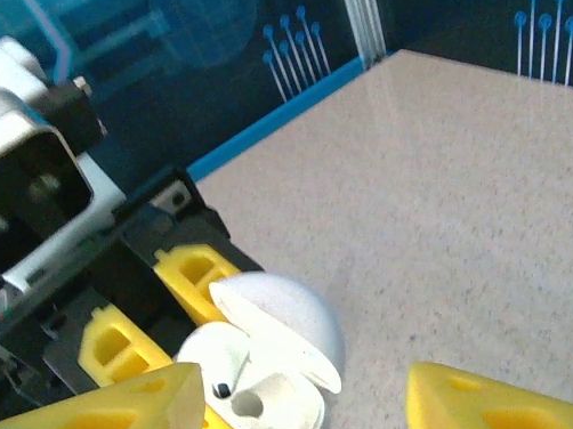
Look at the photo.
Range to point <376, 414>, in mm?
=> The depth of point <376, 414> is 377 mm.
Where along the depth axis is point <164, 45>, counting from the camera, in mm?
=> From the viewpoint of this photo, point <164, 45> is 716 mm away.
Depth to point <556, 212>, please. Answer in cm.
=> The range from the camera to point <556, 212> is 46.1 cm.
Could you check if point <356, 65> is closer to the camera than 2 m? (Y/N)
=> Y
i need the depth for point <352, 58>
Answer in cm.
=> The estimated depth of point <352, 58> from the camera is 91.5 cm.
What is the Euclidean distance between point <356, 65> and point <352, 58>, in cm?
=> Taking depth into account, point <356, 65> and point <352, 58> are 1.8 cm apart.
